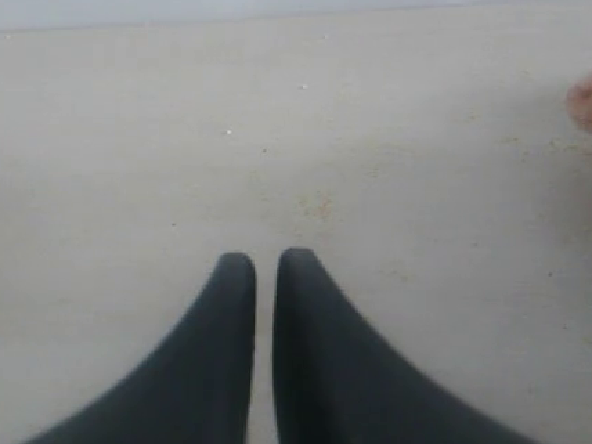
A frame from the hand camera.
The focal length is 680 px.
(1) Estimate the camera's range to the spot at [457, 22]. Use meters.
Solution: 0.644
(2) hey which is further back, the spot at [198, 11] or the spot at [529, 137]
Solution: spot at [198, 11]
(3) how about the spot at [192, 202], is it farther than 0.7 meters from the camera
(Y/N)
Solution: N
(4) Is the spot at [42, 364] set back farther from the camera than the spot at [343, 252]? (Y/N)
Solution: N
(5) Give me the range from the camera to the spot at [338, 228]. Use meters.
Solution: 0.411
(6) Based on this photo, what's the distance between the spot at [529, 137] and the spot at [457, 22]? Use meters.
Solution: 0.210
